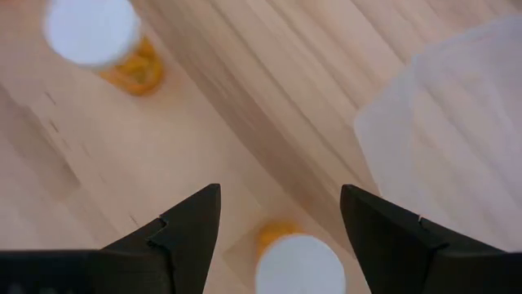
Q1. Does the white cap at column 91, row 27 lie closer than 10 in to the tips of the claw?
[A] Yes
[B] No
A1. [A]

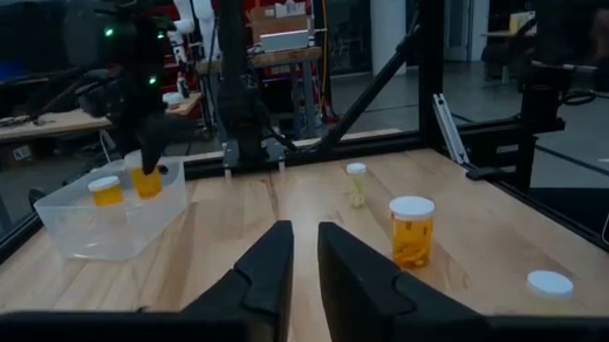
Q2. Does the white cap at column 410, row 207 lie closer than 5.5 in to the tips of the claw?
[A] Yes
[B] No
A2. [B]

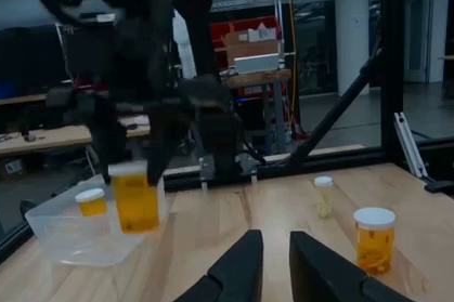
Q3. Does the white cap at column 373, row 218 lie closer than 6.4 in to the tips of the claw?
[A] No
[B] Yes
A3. [A]

